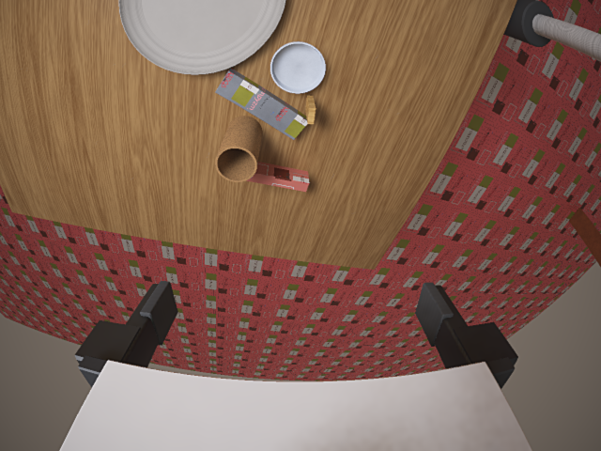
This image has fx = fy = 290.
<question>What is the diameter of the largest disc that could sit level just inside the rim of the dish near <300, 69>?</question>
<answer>Around 8 cm.</answer>
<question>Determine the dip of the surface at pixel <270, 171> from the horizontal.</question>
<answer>Around 89°.</answer>
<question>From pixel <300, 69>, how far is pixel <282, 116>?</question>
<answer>Around 8 cm.</answer>
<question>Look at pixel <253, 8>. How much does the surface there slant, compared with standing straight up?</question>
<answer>Around 90°.</answer>
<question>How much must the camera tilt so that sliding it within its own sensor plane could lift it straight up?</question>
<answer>Around 46°.</answer>
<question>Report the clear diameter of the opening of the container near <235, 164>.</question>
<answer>Around 5 cm.</answer>
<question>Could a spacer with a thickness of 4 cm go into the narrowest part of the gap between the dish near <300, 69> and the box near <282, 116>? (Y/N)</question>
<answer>N.</answer>
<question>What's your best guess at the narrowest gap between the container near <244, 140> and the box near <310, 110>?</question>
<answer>Around 8 cm.</answer>
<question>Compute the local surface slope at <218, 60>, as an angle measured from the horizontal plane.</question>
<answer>Around 23°.</answer>
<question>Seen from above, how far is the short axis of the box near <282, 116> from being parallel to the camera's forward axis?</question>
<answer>Around 37°.</answer>
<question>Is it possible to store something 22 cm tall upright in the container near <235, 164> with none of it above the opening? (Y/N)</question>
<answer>N.</answer>
